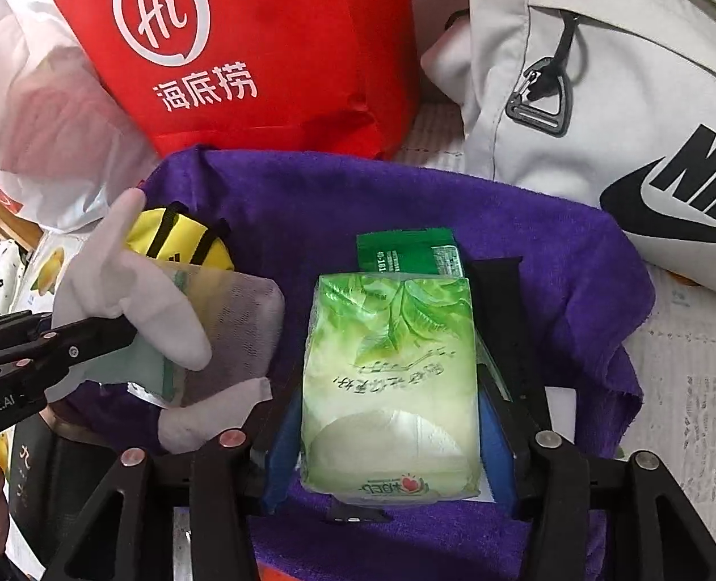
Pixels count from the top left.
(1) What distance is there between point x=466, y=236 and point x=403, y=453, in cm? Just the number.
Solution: 13.0
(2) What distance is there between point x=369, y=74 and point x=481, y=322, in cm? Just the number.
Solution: 14.4
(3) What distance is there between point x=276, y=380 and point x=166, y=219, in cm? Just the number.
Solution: 13.6
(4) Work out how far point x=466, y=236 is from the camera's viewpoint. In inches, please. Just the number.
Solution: 7.3
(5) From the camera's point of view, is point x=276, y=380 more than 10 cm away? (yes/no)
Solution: yes
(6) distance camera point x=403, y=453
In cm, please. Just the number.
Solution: 9.0
